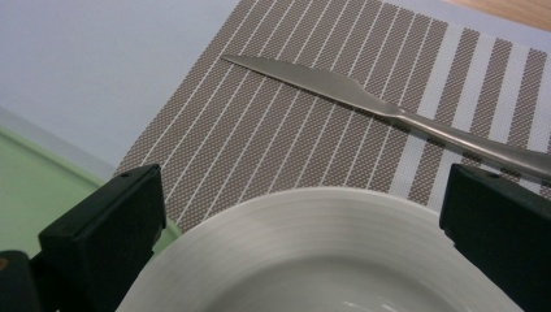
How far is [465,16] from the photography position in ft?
0.693

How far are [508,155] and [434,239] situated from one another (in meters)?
0.090

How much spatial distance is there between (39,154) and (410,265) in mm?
217

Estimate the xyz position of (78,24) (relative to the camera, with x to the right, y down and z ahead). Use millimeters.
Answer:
(-151, -102, 216)

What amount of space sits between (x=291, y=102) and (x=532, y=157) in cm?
14.8

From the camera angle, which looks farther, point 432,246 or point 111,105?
point 111,105

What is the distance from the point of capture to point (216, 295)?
12.4 centimetres

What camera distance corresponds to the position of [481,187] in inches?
3.03

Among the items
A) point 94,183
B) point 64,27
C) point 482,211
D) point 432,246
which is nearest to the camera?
point 482,211

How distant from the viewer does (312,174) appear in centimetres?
16.9

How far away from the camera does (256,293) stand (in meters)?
0.131

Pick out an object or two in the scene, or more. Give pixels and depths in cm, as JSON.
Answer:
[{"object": "striped placemat", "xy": [273, 144], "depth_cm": 17.7}, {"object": "knife", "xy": [364, 99], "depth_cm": 18.5}]

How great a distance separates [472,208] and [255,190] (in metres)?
0.110

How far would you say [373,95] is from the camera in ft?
0.609

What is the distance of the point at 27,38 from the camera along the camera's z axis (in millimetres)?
212

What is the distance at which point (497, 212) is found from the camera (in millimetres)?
73

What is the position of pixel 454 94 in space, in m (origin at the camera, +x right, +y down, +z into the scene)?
(0.119, -0.041, 0.187)

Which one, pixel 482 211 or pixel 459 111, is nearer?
pixel 482 211
